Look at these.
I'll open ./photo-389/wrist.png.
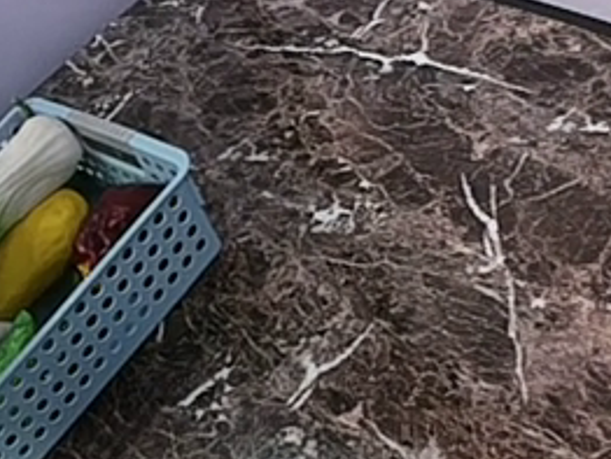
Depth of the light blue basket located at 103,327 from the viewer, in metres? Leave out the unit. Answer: 0.486
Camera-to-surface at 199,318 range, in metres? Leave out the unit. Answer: 0.523
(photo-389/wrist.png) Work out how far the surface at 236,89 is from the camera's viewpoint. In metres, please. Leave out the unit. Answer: 0.666
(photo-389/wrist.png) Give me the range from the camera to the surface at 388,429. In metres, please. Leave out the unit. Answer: 0.433
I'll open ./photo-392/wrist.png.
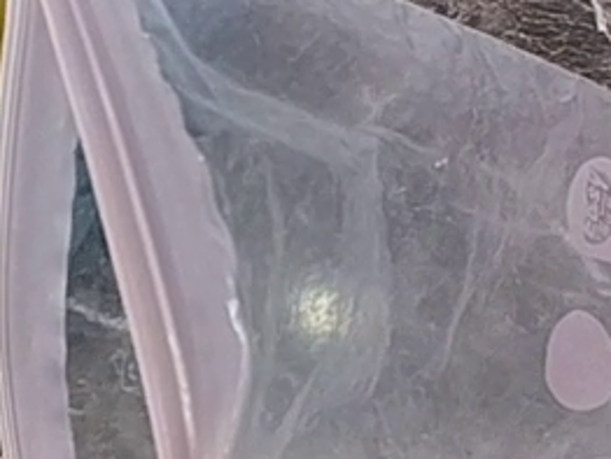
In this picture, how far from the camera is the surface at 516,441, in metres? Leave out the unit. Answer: 0.289
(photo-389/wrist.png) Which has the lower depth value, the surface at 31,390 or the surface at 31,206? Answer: surface at 31,390
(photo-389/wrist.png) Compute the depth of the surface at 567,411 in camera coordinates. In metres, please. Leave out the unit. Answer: 0.406
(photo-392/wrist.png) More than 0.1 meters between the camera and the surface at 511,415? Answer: yes
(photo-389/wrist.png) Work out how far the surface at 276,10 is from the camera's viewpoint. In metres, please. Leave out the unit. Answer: 0.722
